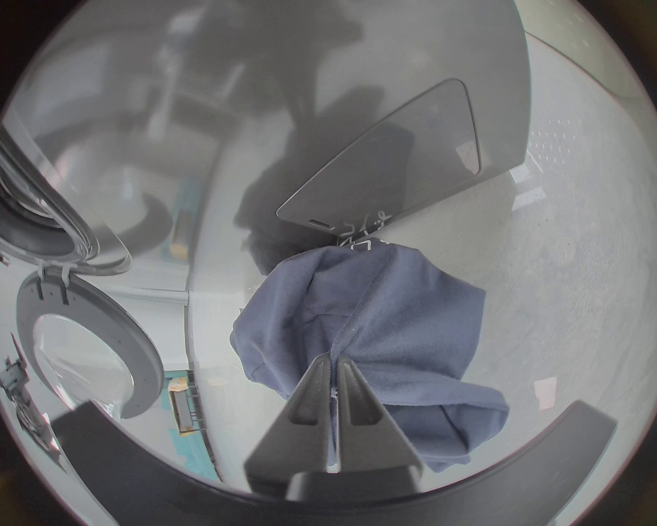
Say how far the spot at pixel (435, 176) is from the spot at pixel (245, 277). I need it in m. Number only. 0.293
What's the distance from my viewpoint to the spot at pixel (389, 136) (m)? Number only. 0.069
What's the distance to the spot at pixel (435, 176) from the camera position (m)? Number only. 0.098
